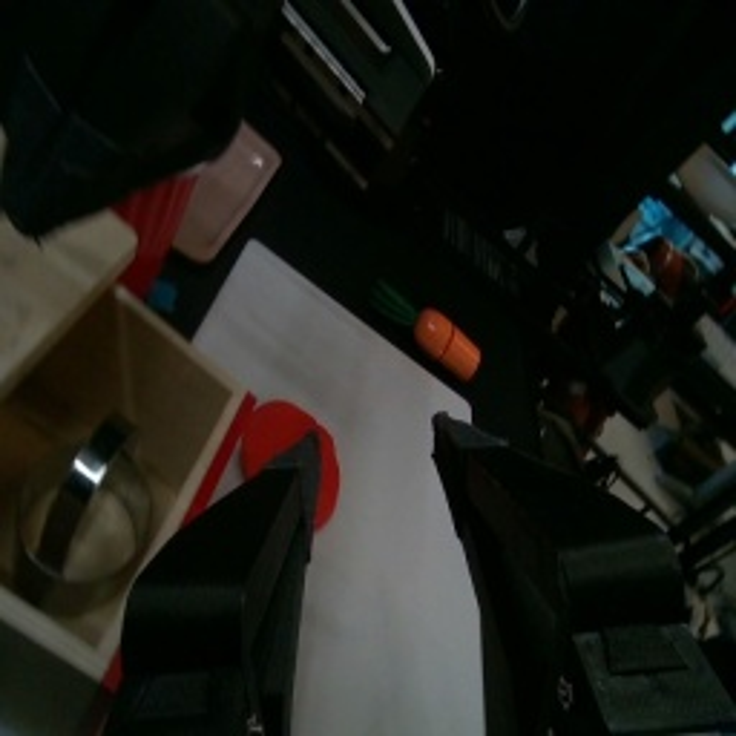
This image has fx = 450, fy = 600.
Q1. What depth does the camera see point x=363, y=277 at? Tell me briefly.
A1. 51.7 cm or so.

Q2. What distance separates point x=363, y=277 from point x=406, y=521? Tell me briefly.
A2. About 23.2 cm.

Q3. Which lies at the greater depth: point x=406, y=521 or point x=263, y=691? Answer in a sentence.
A3. I'd go with point x=406, y=521.

